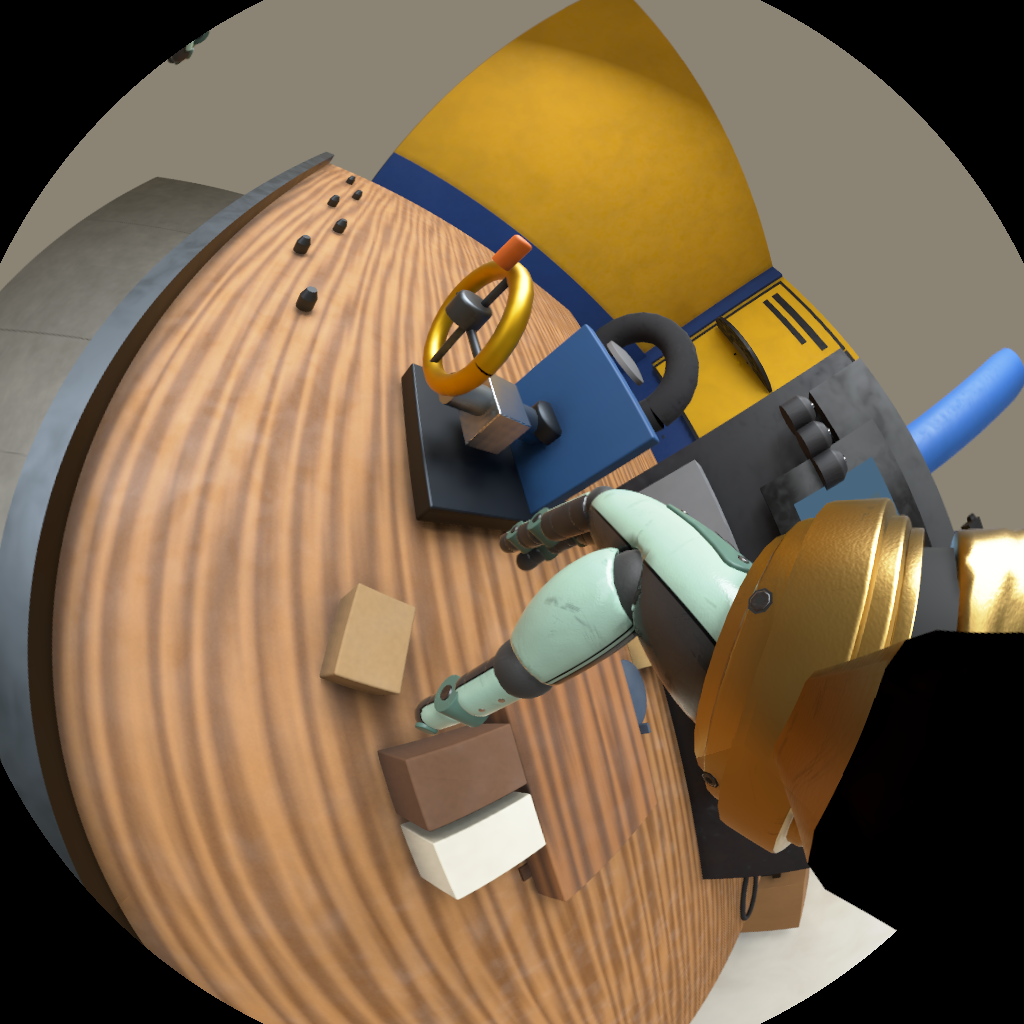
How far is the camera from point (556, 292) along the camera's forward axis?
2.59 m

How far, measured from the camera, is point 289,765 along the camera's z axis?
16.0cm

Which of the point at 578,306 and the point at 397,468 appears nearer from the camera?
the point at 397,468

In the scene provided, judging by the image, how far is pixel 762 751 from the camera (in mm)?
26

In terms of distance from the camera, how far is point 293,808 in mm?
141

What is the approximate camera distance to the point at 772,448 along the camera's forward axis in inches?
18.56

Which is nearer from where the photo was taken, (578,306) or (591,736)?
(591,736)

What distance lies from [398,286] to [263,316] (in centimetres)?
33.3

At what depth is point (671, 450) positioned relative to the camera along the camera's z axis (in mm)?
3286

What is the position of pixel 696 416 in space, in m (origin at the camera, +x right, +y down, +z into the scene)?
(1.862, -0.964, 3.029)

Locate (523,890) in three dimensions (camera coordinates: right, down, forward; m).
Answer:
(0.012, 0.390, 0.197)

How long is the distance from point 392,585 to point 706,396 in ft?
11.80

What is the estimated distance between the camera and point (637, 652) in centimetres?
51.3

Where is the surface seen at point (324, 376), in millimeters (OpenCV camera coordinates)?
(-221, -160, 342)

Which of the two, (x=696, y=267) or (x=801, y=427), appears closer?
(x=801, y=427)

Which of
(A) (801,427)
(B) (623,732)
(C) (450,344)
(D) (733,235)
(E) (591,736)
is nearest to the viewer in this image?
(C) (450,344)

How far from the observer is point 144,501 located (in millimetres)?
155

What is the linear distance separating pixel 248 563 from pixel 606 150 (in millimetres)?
3018

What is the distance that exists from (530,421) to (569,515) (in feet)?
0.96

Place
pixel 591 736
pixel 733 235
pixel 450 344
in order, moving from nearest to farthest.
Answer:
1. pixel 450 344
2. pixel 591 736
3. pixel 733 235

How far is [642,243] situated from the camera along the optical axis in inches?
87.22

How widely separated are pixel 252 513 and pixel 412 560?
0.525 feet

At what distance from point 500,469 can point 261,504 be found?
287mm
